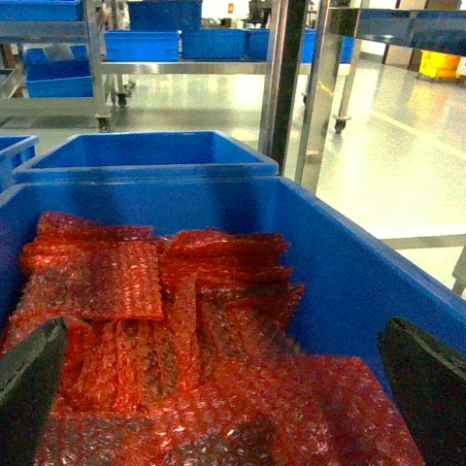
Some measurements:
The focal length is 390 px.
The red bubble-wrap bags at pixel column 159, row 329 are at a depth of three hundred forty-three millimetres.
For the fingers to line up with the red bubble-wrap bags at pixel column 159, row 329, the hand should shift thirty-five millimetres left.
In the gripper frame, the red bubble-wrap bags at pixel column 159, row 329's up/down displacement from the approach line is one hundred sixty-nine millimetres down.
